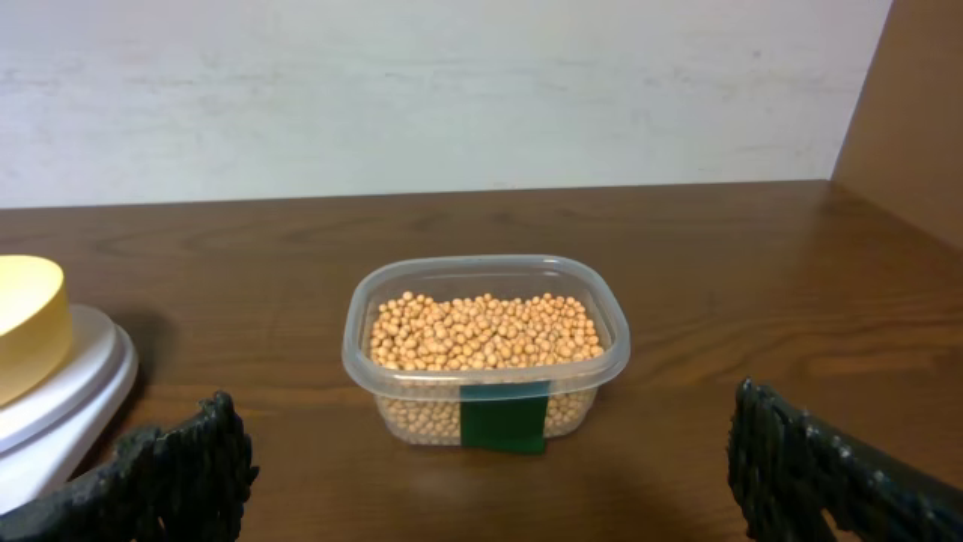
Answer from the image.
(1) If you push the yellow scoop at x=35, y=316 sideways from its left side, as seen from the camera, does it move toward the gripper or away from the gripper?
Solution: toward the gripper
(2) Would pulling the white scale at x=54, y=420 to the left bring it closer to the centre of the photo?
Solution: no
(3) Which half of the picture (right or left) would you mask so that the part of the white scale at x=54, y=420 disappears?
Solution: left
